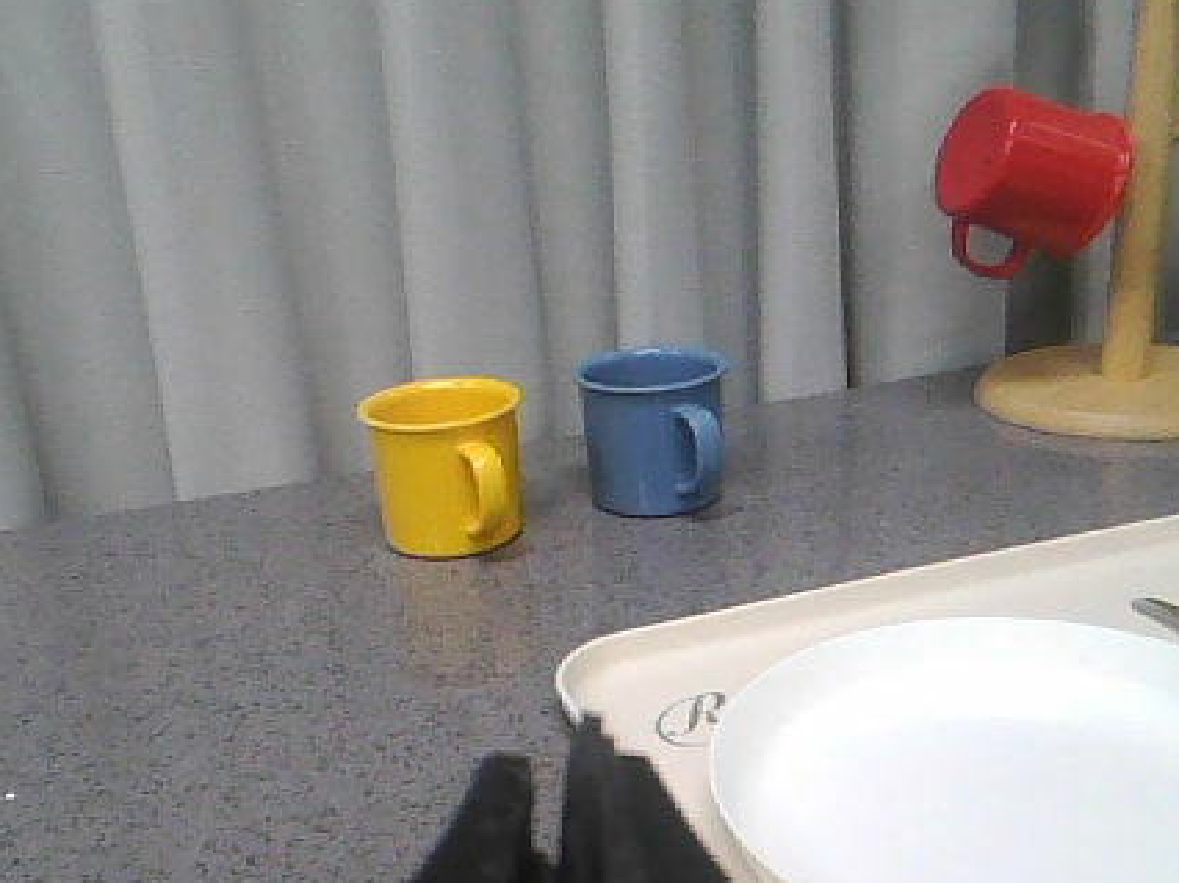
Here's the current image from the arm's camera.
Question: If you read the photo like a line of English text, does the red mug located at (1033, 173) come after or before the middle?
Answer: after

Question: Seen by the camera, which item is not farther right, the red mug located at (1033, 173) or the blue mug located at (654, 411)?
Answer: the blue mug

